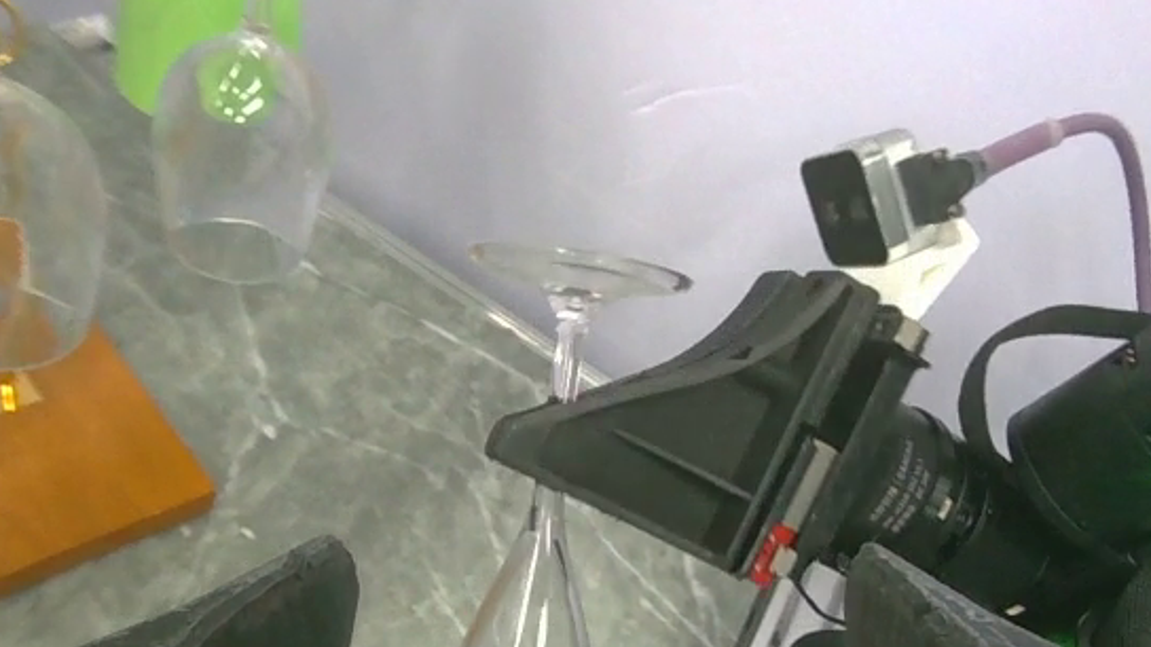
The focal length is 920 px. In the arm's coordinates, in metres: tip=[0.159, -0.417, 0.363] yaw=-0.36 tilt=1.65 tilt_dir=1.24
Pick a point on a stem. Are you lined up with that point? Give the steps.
Stem: at (259, 11)
Where the gripper would land if lowered vertically: below the picture
Error right in the picture: about -0.129 m
Error up in the picture: about 0.292 m
Picture right, in the arm's axes = (cos(yaw), sin(yaw)) = (cos(-0.36), sin(-0.36)) = (0.936, -0.352)
Picture up, in the arm's axes = (-sin(yaw), cos(yaw)) = (0.352, 0.936)
Move = error right * picture right + error up * picture up = -0.129 * (0.936, -0.352) + 0.292 * (0.352, 0.936) = (-0.018, 0.319) m
Target = tip + move = (0.159, -0.417) + (-0.018, 0.319) = (0.141, -0.098) m
Length of the move = sqrt((-0.018)^2 + 0.319^2) = 0.320 m
Lined up (within 0.02 m)? 0.320 >= 0.02, so no
